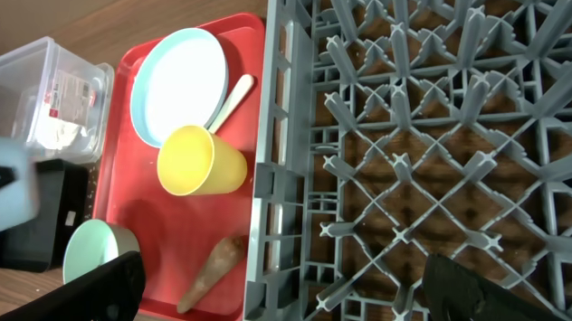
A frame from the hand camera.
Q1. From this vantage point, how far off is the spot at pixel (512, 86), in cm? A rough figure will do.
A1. 24 centimeters

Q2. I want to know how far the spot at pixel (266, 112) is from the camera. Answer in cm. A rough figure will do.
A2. 25 centimeters

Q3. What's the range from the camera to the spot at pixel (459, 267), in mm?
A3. 80 millimeters

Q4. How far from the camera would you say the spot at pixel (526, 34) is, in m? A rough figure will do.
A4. 0.26 meters

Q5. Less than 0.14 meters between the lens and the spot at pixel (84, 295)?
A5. yes

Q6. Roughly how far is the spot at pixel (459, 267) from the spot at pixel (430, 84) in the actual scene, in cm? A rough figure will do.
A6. 23 centimeters

